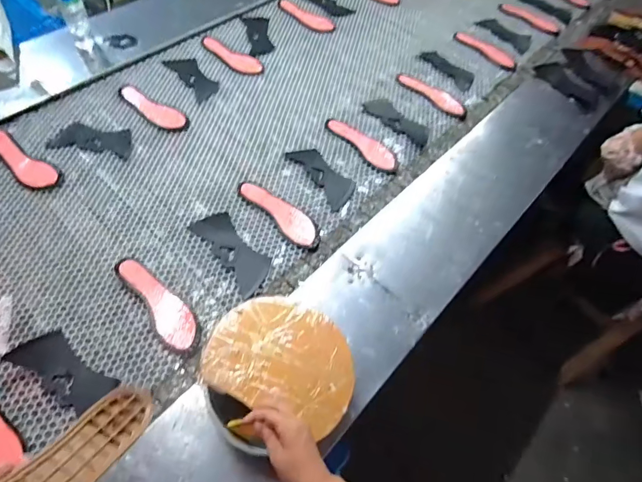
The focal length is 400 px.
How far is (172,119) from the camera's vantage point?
1029 millimetres

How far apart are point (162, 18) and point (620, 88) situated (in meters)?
1.443

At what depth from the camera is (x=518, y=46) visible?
4.764ft

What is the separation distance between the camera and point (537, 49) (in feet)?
4.752

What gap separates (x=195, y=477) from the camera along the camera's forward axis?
23.55 inches

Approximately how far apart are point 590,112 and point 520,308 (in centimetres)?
66.0

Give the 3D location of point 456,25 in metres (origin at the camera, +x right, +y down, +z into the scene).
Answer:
(0.470, -0.755, 1.451)

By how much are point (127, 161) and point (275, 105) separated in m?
0.428

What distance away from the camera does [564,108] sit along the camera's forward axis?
4.083 feet

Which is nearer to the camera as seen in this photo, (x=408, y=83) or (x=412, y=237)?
(x=412, y=237)

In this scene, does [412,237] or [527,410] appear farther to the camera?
[527,410]

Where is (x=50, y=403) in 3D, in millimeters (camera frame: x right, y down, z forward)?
(-462, 276, 643)

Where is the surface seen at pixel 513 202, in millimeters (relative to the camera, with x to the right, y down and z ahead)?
(456, -93, 999)

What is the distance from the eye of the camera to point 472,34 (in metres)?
1.442

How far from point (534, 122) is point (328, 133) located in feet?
1.972

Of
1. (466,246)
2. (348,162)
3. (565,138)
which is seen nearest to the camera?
(466,246)

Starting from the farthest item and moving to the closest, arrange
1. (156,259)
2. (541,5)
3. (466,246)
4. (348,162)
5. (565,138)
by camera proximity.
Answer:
(541,5) → (565,138) → (348,162) → (466,246) → (156,259)

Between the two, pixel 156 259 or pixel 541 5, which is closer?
pixel 156 259

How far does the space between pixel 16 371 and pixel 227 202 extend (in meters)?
0.517

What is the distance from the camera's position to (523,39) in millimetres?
1476

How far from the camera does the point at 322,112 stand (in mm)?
1124

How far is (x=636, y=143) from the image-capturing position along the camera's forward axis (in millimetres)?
1083

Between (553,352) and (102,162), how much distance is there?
1.504m
